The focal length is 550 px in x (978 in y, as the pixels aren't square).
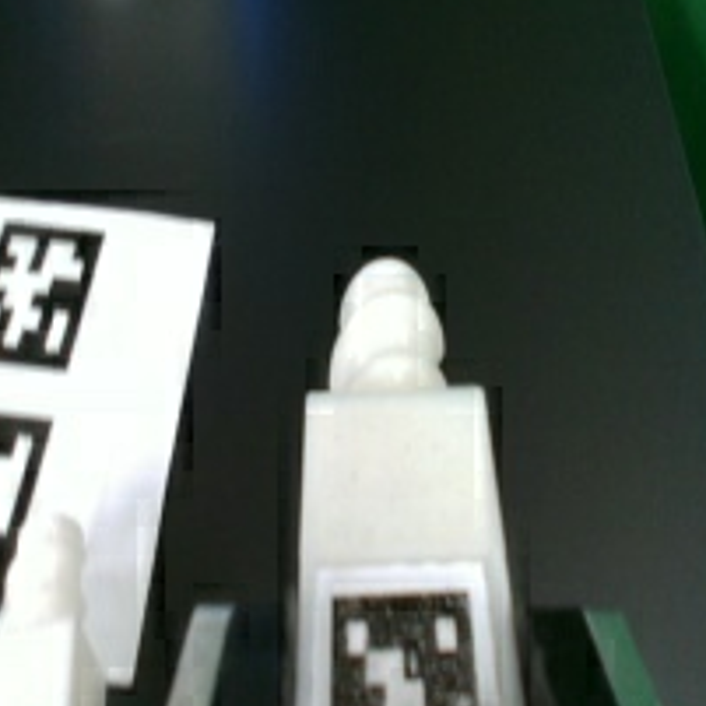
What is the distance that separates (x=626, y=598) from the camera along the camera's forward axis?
20.9 cm

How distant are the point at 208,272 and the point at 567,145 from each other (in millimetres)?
197

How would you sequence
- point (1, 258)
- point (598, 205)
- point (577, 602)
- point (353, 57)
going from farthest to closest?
point (353, 57) → point (598, 205) → point (1, 258) → point (577, 602)

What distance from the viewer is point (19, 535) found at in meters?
0.208

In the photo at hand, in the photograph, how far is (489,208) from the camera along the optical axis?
0.936ft

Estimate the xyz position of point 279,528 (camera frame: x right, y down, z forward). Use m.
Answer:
(-0.028, 0.038, 0.213)

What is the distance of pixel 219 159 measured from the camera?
0.290m

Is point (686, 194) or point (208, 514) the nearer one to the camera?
point (208, 514)

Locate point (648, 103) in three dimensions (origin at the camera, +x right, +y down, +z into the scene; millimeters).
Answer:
(175, -83, 326)

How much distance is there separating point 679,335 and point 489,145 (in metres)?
0.108

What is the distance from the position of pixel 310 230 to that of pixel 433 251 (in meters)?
0.061

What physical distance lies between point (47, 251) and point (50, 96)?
6.9 cm

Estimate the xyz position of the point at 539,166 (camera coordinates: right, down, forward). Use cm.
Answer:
(10.1, -5.7, 30.0)

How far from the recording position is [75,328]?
0.244 m

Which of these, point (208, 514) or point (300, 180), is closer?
point (208, 514)

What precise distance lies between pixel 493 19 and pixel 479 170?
87 mm

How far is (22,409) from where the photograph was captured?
0.228m

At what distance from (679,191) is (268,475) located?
9.34 inches

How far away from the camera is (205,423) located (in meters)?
0.230

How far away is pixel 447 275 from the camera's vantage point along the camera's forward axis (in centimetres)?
26.6

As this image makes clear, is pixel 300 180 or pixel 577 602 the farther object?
pixel 300 180

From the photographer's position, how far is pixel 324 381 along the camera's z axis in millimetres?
240

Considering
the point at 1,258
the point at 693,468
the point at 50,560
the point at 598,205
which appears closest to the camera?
the point at 50,560
